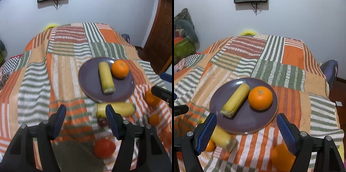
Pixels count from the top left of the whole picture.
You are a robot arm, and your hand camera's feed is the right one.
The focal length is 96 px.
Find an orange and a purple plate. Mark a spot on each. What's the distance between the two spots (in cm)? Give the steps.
Orange: at (260, 98), depth ~ 22.6 cm
Purple plate: at (249, 122), depth ~ 22.4 cm
Offset across the image ~ 6.5 cm
Depth offset = 22.6 - 22.4 = 0.2 cm
Total distance = sqrt(offset across the image**2 + depth offset**2) = sqrt(6.5**2 + 0.2**2) = 6.5 cm
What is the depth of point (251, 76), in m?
0.364
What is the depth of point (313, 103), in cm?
24.0
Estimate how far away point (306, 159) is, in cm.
4.3
